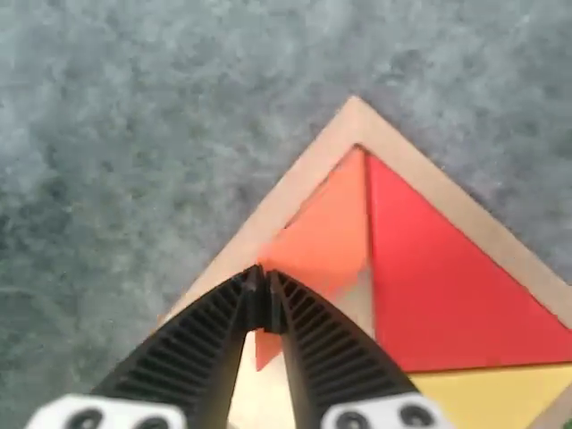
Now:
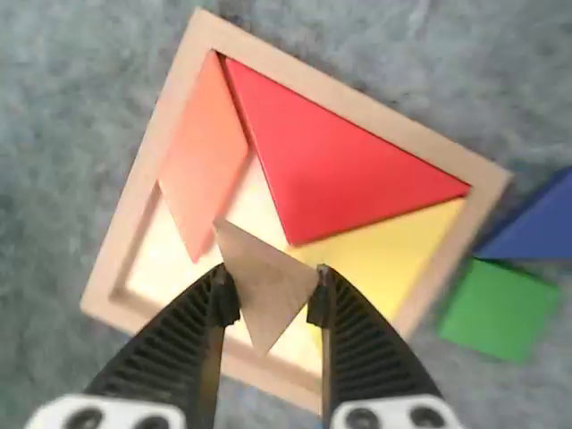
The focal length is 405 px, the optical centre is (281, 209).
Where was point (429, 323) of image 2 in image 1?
out of view
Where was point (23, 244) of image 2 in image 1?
[56, 244]
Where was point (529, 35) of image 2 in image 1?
out of view
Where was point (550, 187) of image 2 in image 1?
out of view
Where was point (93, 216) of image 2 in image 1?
[158, 237]
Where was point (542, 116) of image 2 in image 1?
out of view
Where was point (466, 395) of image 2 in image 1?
out of view
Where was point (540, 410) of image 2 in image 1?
out of view
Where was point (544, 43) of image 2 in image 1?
out of view
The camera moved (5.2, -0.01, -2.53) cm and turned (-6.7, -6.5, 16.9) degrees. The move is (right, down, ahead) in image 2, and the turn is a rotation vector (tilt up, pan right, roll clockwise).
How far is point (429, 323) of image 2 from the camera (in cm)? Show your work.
Same point in image 1: out of view, so can't triangulate
Depth ~ 16.7 cm
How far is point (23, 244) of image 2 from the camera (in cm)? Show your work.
Same point in image 1: (56, 244)
Lens distortion: small
Corrected for the turn = (56, 244) rotated by (6.7, 6.5, -16.9) degrees = (126, 250)
Shift in x = 126 - 23 = 103 px
Pixels from centre = 126 - 281 = -155 px
Depth = (focal length * move right - pixels from centre * move ahead) / shift = (405 * 5.2 - (-155) * (-2.53)) / 103 = (2106 - 392.15) / 103 = 1713.85 / 103 = 16.6 cm
